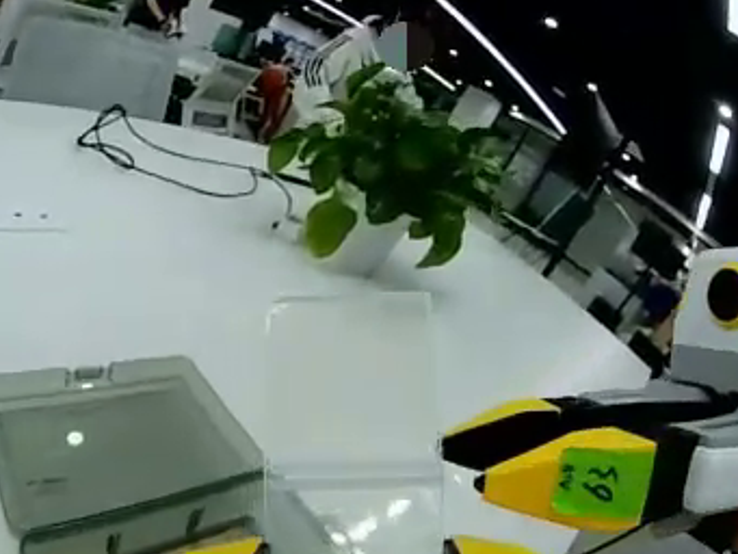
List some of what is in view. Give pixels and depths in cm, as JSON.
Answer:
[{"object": "sheet", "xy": [347, 453], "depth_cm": 12.1}]

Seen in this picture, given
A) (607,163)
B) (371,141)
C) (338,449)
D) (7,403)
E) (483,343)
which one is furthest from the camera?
(607,163)

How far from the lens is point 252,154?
1135 millimetres

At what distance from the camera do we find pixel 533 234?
2.093m

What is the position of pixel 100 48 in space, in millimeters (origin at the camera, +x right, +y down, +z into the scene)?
(-657, -605, 904)

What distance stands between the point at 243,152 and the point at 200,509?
40.07 inches

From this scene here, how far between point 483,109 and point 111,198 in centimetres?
549.5

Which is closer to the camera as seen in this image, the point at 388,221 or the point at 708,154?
the point at 388,221

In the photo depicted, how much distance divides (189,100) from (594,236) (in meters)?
4.928

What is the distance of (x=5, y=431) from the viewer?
188 mm

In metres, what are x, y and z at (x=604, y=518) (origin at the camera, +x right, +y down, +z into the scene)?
(0.068, 0.065, 0.103)

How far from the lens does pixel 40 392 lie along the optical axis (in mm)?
226

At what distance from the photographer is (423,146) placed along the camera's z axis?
0.621 metres

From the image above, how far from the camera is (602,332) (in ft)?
4.937

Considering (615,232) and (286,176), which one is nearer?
(286,176)

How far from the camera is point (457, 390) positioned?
559mm

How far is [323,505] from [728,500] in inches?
5.12

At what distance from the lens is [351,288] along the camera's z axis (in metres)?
0.672
